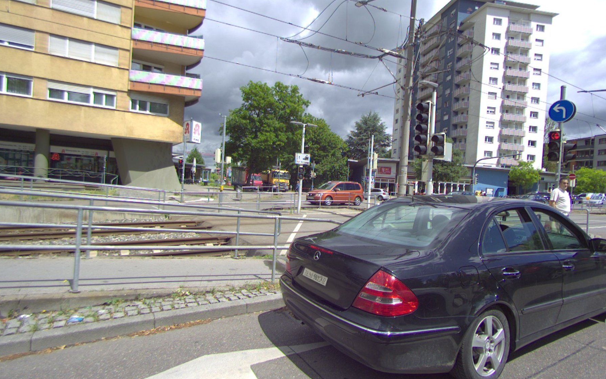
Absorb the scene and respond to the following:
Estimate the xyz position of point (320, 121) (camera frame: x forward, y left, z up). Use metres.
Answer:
(66.50, -3.40, 13.14)

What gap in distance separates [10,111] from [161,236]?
1900cm

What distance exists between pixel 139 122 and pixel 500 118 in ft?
218

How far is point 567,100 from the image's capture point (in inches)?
359

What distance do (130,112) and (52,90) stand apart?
4632mm

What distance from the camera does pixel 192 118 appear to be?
23929mm

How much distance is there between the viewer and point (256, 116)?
101 feet

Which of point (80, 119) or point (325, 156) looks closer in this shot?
point (80, 119)

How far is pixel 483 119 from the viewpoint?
65281 mm

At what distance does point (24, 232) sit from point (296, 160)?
10107 mm

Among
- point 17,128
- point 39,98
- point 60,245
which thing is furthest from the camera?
point 17,128

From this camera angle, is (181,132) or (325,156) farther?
(325,156)

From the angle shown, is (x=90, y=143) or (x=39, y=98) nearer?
(x=39, y=98)

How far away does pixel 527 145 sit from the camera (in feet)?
220

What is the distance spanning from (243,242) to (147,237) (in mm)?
2311

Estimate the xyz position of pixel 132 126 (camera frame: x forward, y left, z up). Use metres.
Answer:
(23.03, 11.94, 4.24)

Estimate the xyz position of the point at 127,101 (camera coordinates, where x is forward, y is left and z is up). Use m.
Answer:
(22.92, 12.20, 5.85)

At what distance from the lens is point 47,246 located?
23.1ft

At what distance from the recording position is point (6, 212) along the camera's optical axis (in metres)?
10.5

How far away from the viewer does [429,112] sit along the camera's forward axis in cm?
892

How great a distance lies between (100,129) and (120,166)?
9.76ft

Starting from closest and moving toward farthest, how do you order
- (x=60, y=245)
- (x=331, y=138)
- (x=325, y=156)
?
(x=60, y=245), (x=325, y=156), (x=331, y=138)

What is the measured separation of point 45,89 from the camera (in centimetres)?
2086
